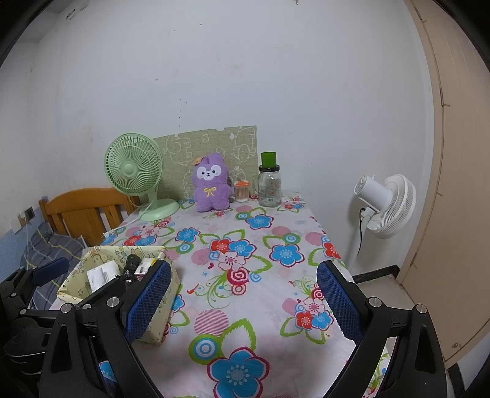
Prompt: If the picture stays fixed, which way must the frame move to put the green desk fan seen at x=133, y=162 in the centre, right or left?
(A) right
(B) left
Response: (B)

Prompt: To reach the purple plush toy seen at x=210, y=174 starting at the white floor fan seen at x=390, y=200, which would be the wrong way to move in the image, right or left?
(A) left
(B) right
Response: (B)

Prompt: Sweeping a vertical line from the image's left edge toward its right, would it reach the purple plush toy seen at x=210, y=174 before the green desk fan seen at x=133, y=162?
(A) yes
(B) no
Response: (B)

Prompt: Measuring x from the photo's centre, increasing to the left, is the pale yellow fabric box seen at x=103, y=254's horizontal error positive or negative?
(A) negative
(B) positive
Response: (B)

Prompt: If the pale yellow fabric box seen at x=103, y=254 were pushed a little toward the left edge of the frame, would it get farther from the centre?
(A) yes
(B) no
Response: (A)

